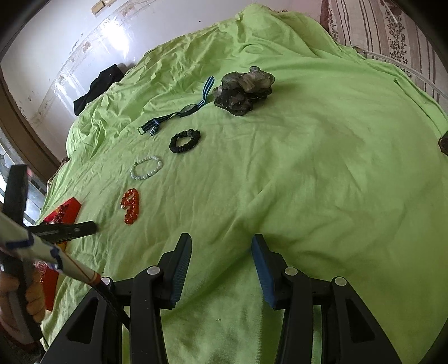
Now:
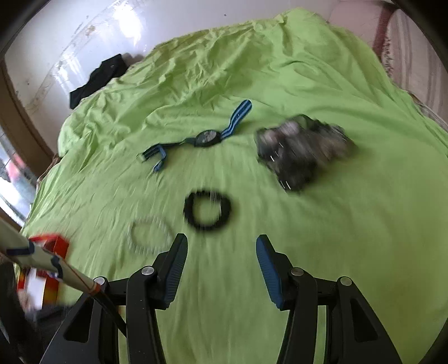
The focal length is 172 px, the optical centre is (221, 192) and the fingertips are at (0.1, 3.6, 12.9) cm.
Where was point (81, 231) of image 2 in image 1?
[92, 191]
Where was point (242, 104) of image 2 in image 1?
[208, 80]
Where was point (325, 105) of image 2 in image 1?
[267, 67]
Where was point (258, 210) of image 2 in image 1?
[217, 131]
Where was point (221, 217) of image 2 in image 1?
[194, 141]
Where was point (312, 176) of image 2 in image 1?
[253, 105]
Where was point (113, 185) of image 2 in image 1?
[119, 153]
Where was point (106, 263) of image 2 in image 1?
[112, 195]
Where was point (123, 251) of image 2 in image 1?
[127, 182]
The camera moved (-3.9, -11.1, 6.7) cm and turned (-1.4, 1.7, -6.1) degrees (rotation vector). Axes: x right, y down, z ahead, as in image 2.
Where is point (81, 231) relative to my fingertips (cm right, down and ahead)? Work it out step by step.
Same point in image 1: (92, 191)
Lens distortion: too large to triangulate
Depth by eye: about 22.4 cm
Right of the camera: about -24.8 cm
Down from the camera: about 6.9 cm
From the fingertips = (right, down, depth) - fingertips = (-24.8, 6.9, 22.4) - (0.1, 3.6, 12.9) = (-24.9, 3.3, 9.5) cm
If I closed now, would that point be between the fingertips? no
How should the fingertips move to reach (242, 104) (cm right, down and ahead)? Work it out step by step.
Same point in image 1: (208, 80)
Lens distortion: too large to triangulate
Depth by eye: about 22.1 cm
Right of the camera: about 3.0 cm
Down from the camera: about -12.5 cm
From the fingertips = (right, down, depth) - fingertips = (3.0, -12.5, 22.1) - (0.1, 3.6, 12.9) = (2.9, -16.1, 9.2) cm
If I closed now, would that point be between the fingertips? no
